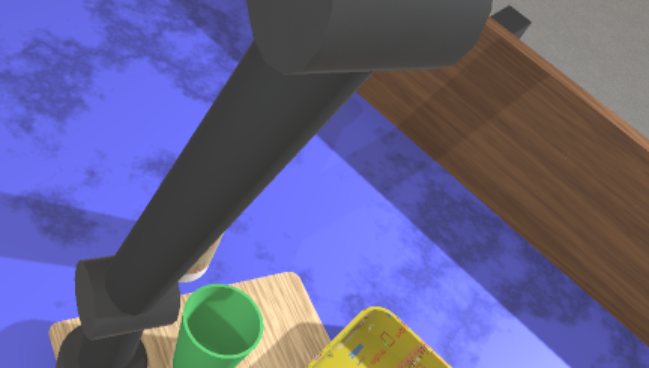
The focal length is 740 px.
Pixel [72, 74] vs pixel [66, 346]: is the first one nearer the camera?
No
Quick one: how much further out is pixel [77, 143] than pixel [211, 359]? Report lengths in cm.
Around 18.8 centimetres
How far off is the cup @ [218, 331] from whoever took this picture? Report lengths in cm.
Around 69.2 centimetres
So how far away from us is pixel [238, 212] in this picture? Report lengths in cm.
Around 38.0 centimetres
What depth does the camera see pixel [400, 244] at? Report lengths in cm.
Around 89.1 centimetres
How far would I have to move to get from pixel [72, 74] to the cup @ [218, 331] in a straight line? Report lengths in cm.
Around 37.8 centimetres
